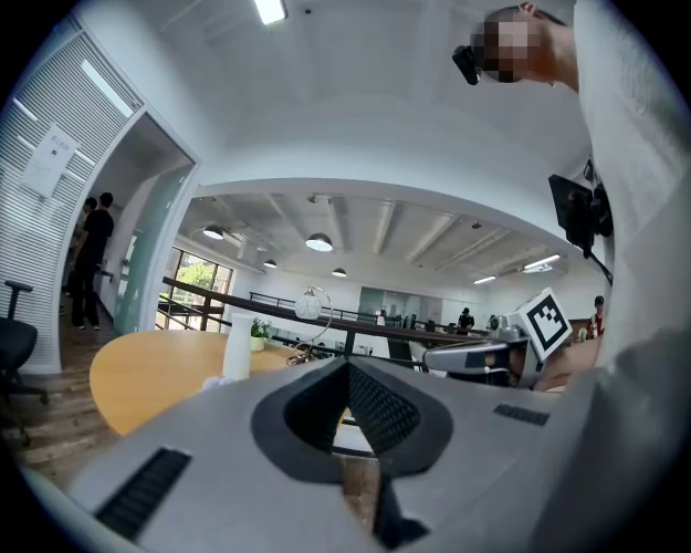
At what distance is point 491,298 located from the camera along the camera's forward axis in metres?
5.504

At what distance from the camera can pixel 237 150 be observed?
4.913 ft

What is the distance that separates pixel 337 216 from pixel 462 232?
3396 mm

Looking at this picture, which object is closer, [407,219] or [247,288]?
[407,219]

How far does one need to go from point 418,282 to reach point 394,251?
153.8cm

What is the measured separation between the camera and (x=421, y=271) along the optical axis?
618.1 centimetres

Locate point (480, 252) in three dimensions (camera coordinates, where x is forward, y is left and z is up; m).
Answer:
(4.408, -4.218, 0.755)

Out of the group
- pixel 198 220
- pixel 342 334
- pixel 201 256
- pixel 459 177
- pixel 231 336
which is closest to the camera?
pixel 231 336

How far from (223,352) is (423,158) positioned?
78.28 inches

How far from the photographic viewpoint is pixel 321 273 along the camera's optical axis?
6326 mm

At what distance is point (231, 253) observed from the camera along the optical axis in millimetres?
5016

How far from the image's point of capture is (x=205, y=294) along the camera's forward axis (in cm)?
120.1

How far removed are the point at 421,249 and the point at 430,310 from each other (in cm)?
247.5

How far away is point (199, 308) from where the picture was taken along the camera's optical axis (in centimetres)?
428.2

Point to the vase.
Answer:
(239, 346)

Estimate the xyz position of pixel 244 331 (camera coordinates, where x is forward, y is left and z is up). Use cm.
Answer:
(45.5, 31.0, -16.9)

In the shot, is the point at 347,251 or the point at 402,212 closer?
the point at 402,212

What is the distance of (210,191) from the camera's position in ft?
4.971
